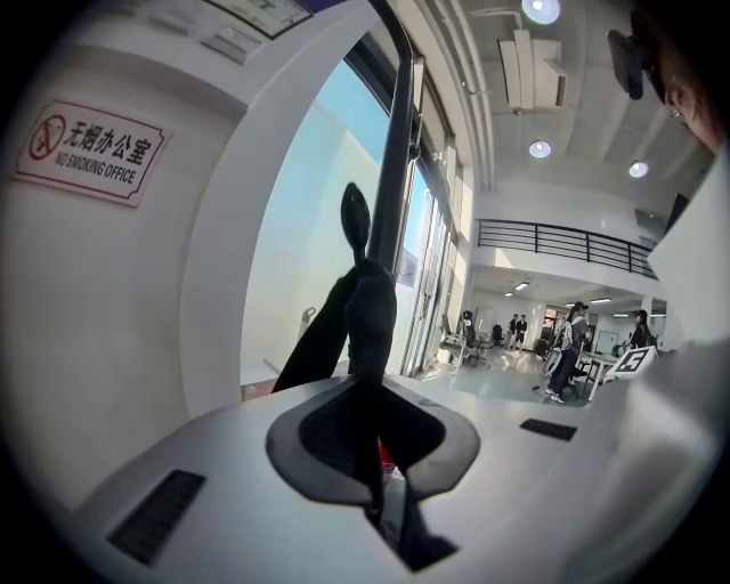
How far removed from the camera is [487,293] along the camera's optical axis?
4.779 meters

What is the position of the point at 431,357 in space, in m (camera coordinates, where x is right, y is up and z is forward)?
(1.206, -1.209, 2.942)

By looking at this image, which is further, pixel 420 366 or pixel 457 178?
pixel 457 178

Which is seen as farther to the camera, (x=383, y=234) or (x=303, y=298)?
(x=303, y=298)

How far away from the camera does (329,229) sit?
801 millimetres

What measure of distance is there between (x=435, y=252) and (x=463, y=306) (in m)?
1.945

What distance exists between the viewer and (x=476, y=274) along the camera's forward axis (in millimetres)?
4385

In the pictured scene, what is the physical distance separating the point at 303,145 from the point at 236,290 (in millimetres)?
730

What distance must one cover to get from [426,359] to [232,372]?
284.4 cm

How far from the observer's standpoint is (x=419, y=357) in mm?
2339

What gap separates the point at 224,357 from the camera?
0.210 meters

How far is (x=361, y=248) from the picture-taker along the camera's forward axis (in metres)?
0.113

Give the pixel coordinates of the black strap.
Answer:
[367,302]

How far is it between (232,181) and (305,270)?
0.562m

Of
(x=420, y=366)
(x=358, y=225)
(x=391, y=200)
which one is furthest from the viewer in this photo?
(x=420, y=366)

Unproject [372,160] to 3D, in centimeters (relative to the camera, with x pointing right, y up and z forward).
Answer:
(4.1, 85.4, 95.6)

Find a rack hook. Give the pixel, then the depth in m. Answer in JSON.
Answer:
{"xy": [354, 211], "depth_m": 0.109}

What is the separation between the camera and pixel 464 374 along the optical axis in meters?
2.733

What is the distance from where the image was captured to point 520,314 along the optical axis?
4351mm
